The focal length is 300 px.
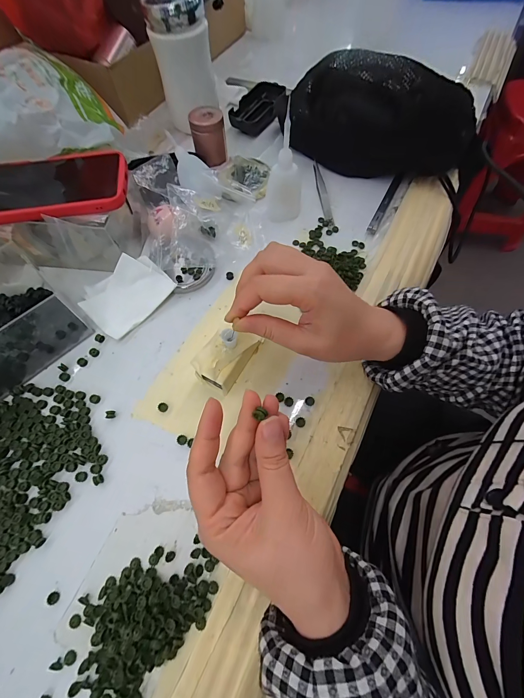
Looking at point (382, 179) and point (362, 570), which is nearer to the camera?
point (362, 570)

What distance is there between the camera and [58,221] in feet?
0.972

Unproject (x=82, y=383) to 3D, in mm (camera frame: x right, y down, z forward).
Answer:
(-181, 35, 300)

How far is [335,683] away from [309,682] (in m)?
0.014

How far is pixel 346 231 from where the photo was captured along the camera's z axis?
0.381m

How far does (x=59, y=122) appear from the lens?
0.341m

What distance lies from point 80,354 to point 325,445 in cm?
26.5

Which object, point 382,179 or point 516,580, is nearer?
point 516,580

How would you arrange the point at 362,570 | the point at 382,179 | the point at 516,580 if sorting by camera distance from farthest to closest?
the point at 382,179 > the point at 362,570 > the point at 516,580

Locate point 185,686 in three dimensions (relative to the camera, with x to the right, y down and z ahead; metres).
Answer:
(-0.052, 0.230, 0.203)

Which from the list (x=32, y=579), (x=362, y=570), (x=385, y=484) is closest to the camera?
(x=362, y=570)

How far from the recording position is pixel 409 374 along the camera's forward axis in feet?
0.810

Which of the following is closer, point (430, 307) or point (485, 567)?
point (485, 567)

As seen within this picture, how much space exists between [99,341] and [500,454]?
368mm

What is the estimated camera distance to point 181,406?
29.1cm

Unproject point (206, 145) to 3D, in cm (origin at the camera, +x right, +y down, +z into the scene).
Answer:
(-7.5, -27.6, 40.4)

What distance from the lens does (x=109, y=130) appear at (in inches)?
14.76

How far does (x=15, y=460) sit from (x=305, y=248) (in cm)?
36.8

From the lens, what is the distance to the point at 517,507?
6.92 inches

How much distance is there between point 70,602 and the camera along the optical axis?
0.747 feet

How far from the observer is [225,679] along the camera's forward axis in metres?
0.205

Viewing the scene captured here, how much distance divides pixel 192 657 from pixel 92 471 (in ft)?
0.514

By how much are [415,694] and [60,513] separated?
0.886 feet
